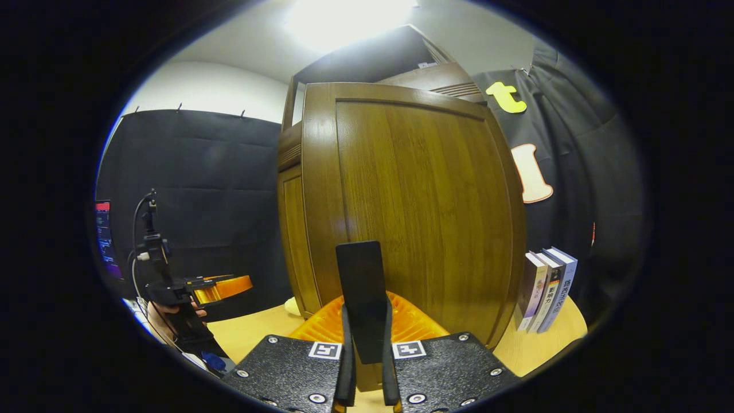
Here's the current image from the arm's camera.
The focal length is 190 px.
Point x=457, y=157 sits 9.7 cm from the camera.
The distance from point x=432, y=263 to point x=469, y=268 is 2.9 cm.
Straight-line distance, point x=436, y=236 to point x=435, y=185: 3.1 cm.
